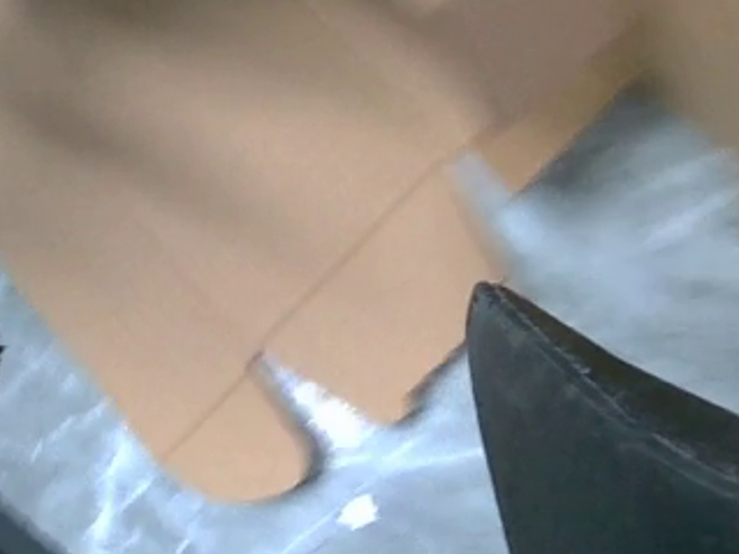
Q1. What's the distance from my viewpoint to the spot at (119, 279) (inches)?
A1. 12.3 in.

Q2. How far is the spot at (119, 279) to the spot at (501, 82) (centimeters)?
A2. 16.5 cm.

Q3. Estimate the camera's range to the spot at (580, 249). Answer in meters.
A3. 0.273 m.

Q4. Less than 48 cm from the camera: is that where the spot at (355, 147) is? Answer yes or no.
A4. Yes.

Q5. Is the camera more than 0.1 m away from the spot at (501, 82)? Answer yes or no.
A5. Yes.

